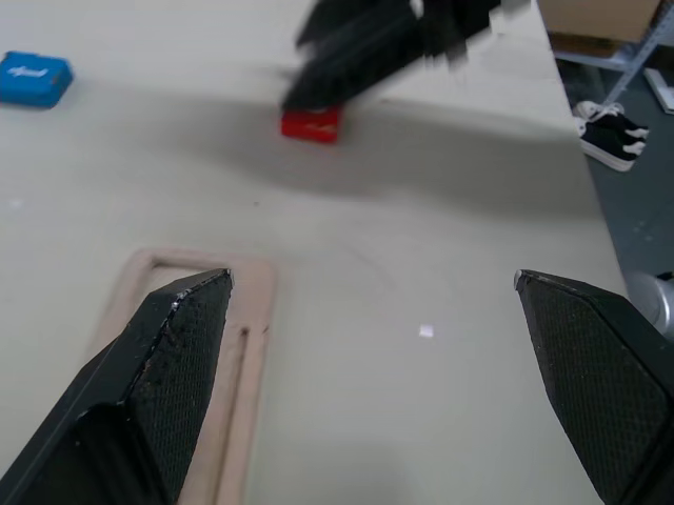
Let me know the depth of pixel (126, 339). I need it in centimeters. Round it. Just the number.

6

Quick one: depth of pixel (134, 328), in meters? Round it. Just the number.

0.07

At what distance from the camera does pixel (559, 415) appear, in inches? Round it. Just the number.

3

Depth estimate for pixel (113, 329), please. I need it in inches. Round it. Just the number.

6

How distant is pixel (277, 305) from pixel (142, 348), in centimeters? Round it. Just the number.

10

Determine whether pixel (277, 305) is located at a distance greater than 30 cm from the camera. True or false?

false

